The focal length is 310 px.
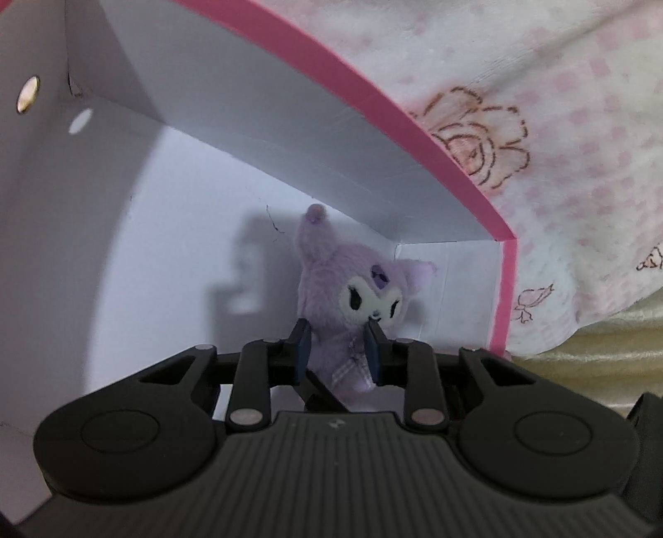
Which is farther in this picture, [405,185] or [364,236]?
[364,236]

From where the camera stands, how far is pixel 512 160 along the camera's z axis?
0.155 metres

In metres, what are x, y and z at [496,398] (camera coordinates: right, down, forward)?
(0.039, 0.033, 0.063)

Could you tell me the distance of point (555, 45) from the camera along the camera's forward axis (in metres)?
0.101

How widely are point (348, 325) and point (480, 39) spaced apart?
150 mm

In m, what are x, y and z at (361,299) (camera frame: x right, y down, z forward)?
(0.012, 0.018, 0.148)

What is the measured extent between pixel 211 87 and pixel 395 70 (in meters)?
0.082

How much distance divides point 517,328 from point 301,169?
0.278 meters

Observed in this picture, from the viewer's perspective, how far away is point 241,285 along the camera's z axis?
0.521 ft

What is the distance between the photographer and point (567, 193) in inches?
6.11

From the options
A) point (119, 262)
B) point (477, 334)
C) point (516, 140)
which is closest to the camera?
point (119, 262)

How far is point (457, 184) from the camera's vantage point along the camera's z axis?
0.418 feet

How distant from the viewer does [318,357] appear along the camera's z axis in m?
0.146

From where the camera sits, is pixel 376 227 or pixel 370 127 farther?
pixel 376 227

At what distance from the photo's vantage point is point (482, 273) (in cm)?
18.6

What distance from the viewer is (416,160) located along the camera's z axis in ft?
0.393

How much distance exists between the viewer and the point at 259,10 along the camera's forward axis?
0.063 m

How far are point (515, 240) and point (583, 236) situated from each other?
0.078 metres

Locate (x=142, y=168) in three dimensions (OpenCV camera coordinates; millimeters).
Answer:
(-96, -47, 127)

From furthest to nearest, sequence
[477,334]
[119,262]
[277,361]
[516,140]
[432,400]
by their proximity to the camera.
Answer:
1. [477,334]
2. [516,140]
3. [119,262]
4. [277,361]
5. [432,400]

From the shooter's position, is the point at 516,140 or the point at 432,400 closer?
the point at 432,400

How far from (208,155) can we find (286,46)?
0.090 m

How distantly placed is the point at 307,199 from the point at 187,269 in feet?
0.263
